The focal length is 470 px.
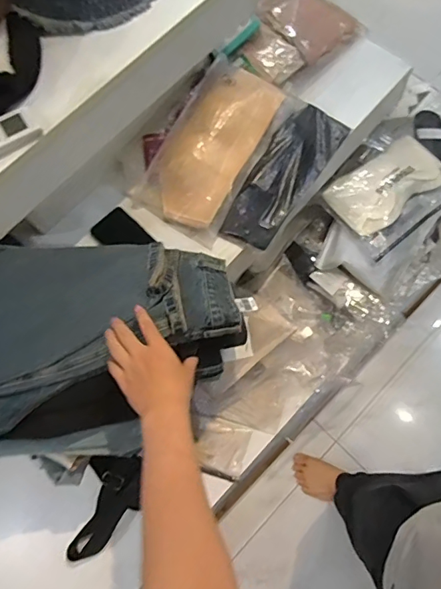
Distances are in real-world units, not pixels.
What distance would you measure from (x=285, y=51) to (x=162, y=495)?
88.1 cm

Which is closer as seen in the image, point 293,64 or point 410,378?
point 293,64

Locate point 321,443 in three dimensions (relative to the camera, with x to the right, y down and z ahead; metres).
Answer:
(0.289, 0.419, 1.310)

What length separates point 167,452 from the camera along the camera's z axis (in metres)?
0.49

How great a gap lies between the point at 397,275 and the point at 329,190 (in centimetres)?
25.3

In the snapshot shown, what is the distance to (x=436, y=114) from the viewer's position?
126.4 cm

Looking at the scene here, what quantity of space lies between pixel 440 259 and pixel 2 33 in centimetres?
99.1

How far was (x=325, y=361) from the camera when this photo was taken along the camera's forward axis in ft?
3.42

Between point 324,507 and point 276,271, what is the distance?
0.72m

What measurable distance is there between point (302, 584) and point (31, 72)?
4.429 feet

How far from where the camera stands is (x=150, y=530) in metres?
0.42

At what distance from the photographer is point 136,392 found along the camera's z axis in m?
0.58

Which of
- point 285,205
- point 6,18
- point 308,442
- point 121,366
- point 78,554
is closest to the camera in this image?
point 121,366

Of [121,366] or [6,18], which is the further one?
[6,18]

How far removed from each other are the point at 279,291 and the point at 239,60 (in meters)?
0.50

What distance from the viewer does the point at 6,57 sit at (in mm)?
657

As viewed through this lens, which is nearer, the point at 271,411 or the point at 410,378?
the point at 271,411

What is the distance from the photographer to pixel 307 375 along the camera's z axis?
1063 millimetres

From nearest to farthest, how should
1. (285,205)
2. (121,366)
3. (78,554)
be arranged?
(121,366), (285,205), (78,554)

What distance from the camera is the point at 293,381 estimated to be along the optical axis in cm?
107.0

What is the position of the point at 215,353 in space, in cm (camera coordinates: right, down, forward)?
(-0.4, 9.7, 78.1)

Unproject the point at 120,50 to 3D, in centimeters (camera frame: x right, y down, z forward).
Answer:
(-14.6, -36.6, 71.5)

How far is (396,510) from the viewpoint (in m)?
0.57
